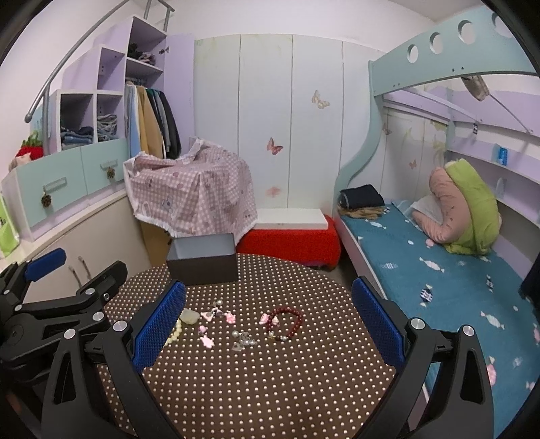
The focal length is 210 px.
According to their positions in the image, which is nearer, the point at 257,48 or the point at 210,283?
the point at 210,283

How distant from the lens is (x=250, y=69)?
126.9 centimetres

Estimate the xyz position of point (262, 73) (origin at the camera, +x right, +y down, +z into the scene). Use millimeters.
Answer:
(-30, -1148, 1278)

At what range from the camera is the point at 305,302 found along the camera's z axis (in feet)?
1.192

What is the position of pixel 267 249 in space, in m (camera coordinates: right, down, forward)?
(0.005, 0.172, 1.469)

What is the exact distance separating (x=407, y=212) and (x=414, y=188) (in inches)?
13.36

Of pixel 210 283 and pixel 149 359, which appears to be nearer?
pixel 149 359

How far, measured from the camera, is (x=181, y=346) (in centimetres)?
26.8

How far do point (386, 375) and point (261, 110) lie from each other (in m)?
1.632

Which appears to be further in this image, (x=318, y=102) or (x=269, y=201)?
(x=269, y=201)

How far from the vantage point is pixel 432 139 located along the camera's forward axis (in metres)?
1.327

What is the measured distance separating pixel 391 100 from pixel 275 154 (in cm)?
108.5

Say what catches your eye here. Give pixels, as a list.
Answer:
- dark red bead bracelet (285, 321)

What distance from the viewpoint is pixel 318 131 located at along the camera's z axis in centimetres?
145.2

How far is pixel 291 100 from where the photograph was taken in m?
1.363

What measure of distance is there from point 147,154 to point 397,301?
1487mm

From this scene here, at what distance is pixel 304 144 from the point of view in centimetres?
150.3

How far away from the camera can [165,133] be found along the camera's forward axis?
4.068 feet
